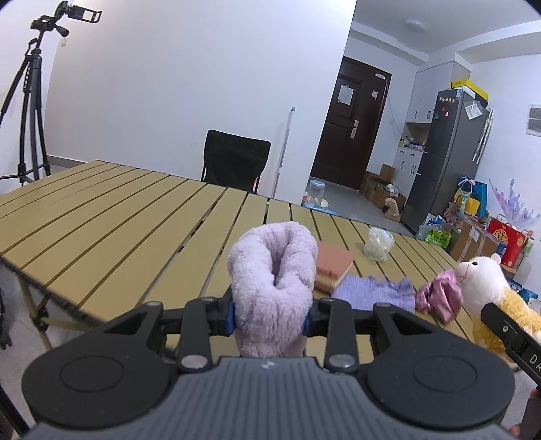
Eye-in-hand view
<question>Depth to the fridge at (446, 146), please. In meters, please.</question>
<answer>2.15</answer>
<question>Depth to the spot at (352, 132), please. In meters, please.</question>
<answer>3.80</answer>
<question>Depth to the lilac knitted cloth at (378, 290), please. In meters, please.</question>
<answer>0.34</answer>
<question>Depth to the yellow slatted table at (119, 216), please. In meters, please.</question>
<answer>0.40</answer>
<question>Depth to the black chair at (234, 158), please. In meters, please.</question>
<answer>1.34</answer>
<question>Depth to the pink satin cloth at (440, 299), please. In meters, please.</question>
<answer>0.32</answer>
<question>Assess if the spot at (149, 88) is at a larger distance from the camera than the spot at (486, 243).</question>
<answer>yes</answer>
<question>Looking at this photo, what's the depth of the spot at (374, 221)? In meters, please.</question>
<answer>2.78</answer>
